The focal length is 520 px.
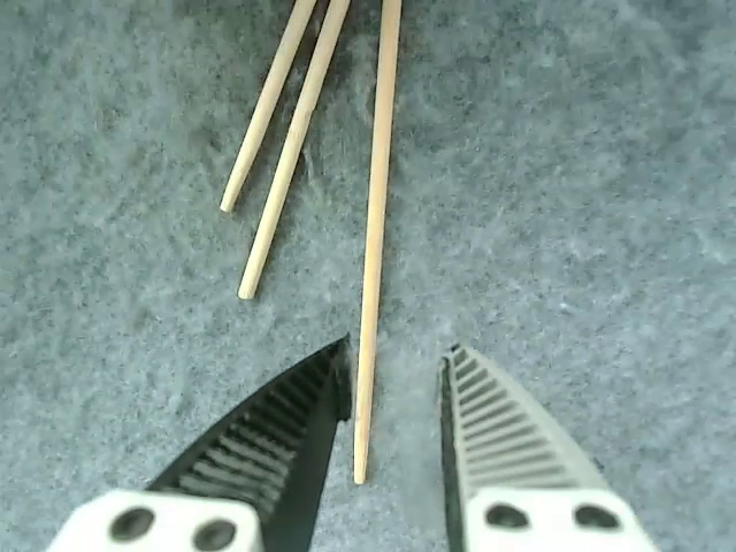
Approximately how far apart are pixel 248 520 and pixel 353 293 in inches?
4.54

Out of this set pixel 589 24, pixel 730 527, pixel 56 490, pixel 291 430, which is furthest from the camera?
pixel 56 490

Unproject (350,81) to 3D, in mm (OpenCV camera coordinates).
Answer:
(-6, -63, 169)

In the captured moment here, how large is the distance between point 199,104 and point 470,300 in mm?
115

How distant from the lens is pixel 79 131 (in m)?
0.19

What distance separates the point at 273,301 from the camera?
19.0cm

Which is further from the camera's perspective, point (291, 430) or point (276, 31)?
point (276, 31)

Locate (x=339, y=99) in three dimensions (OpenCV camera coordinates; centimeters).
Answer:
(-0.9, -5.8, 17.0)

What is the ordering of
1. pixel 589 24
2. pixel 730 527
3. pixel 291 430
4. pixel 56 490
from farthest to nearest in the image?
pixel 56 490, pixel 730 527, pixel 589 24, pixel 291 430

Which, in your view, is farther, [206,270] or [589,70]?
[206,270]

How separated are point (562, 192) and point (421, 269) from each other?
5.2cm

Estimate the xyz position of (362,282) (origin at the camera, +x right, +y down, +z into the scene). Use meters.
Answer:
(-0.002, 0.002, 0.182)

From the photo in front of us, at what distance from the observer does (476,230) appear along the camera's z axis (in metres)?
0.17

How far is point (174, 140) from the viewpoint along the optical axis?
183 millimetres

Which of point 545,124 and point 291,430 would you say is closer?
point 291,430

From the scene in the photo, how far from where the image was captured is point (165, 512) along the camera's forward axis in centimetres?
7.4

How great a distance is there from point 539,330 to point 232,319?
0.11 m

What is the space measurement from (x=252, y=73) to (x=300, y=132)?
26 millimetres

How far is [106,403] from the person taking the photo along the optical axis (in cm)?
21.1

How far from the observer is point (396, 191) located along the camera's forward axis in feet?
0.57

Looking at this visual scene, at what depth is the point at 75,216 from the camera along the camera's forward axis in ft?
0.64

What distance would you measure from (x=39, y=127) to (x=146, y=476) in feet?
0.47

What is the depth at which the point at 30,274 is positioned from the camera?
0.20 metres
